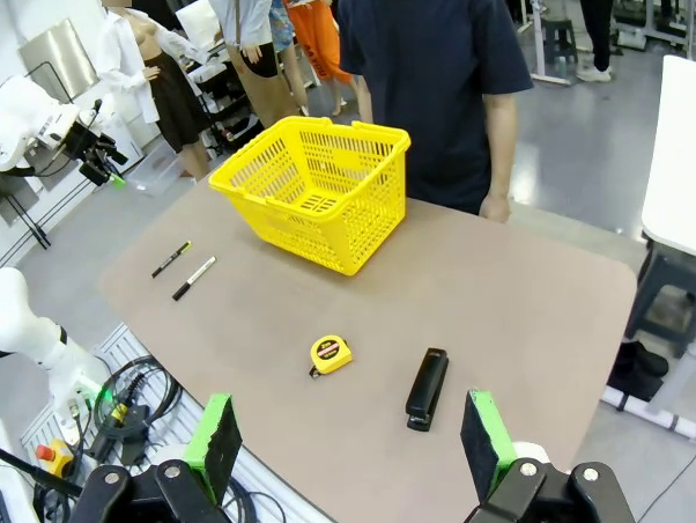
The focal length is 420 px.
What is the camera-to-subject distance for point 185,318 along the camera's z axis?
2.742 ft

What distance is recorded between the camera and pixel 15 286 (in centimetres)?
72.4

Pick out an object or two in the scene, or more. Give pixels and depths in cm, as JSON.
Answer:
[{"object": "tape measure", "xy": [331, 353], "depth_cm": 66.3}]

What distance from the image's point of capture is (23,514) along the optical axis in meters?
0.648

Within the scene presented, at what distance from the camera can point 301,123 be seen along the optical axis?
89.6 cm

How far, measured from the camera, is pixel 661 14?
9.690ft

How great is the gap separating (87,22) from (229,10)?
2467 mm

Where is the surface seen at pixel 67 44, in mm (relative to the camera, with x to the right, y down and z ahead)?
(-2635, -2072, 2960)

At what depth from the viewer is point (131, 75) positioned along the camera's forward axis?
6.297 ft

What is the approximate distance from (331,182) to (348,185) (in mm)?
53

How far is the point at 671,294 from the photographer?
1.412m

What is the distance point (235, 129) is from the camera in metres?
3.287

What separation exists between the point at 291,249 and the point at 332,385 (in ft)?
1.024

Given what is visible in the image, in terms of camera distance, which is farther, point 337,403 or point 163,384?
point 163,384

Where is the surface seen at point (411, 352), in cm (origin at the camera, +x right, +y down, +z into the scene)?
(9.9, 14.2, 64.6)

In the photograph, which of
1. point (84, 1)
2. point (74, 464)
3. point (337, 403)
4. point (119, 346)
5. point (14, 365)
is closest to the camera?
point (337, 403)

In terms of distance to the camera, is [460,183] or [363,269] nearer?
[363,269]

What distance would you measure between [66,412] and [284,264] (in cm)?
69.2
